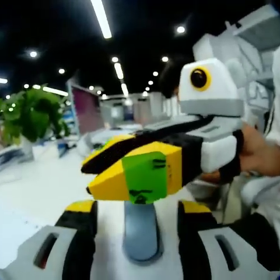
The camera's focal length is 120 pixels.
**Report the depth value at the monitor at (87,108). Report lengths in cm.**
54.1cm.

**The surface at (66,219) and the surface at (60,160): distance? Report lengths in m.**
0.306m.

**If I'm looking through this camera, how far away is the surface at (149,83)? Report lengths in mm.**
5428mm.

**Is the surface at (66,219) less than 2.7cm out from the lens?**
No.

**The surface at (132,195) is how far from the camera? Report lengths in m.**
0.052m.

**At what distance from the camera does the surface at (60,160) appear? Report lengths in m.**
0.310m.

